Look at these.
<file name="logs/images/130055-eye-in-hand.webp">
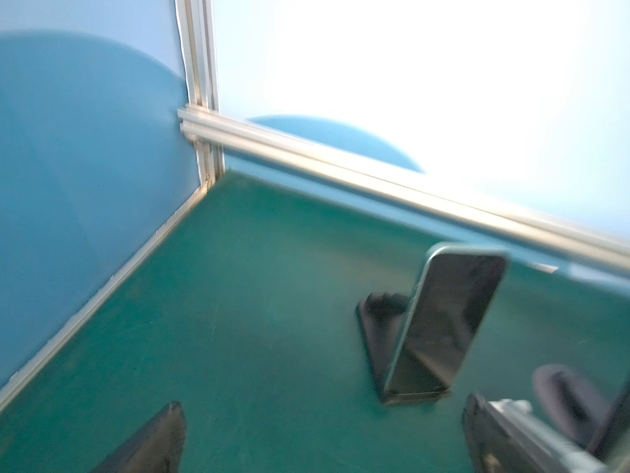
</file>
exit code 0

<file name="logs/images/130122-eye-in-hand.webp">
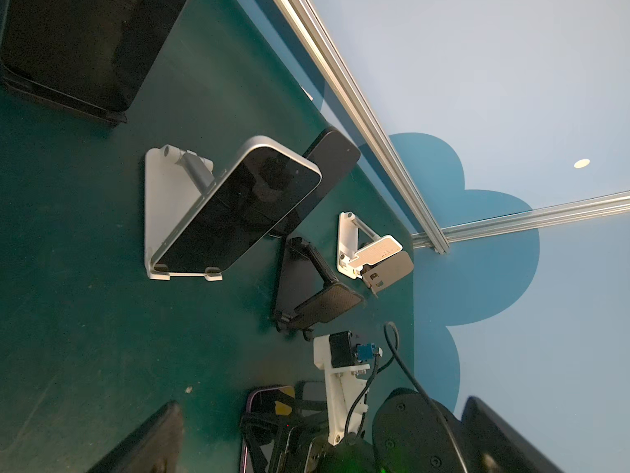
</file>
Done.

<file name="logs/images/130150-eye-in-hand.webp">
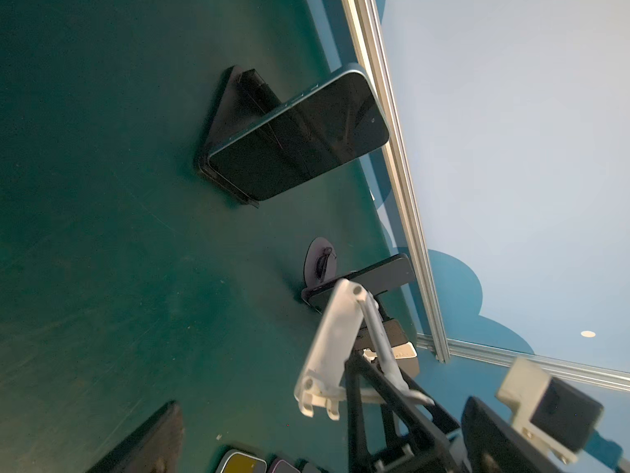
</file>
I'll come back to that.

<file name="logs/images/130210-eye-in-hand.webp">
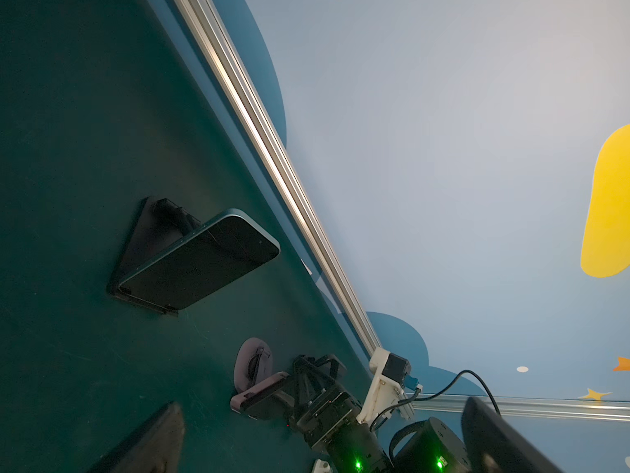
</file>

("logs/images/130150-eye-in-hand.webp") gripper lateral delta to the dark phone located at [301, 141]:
left: 1.5 centimetres
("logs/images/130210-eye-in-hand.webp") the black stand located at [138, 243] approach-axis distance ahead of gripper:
20.4 centimetres
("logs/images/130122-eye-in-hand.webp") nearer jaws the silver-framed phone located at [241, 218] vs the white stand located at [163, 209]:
the silver-framed phone
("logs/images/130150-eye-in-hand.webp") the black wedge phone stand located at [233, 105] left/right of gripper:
left
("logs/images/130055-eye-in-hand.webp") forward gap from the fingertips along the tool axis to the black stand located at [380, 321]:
19.4 centimetres
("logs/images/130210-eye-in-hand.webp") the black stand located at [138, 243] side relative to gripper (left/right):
left
